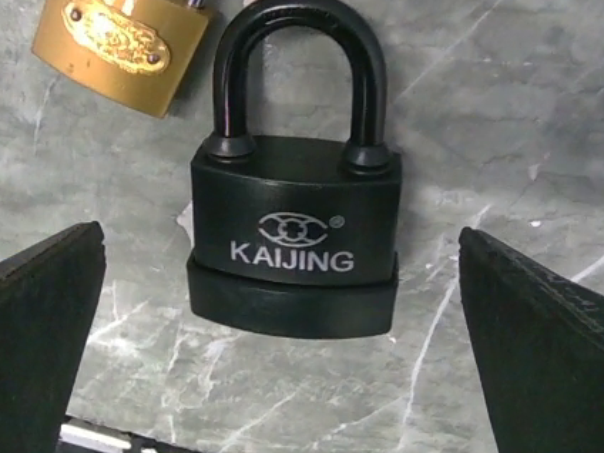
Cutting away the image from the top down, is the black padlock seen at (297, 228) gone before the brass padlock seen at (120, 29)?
no
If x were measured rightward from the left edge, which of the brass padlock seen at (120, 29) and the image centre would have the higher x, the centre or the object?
the centre
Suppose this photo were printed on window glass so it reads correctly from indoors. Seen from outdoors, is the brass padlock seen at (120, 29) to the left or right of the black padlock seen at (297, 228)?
right
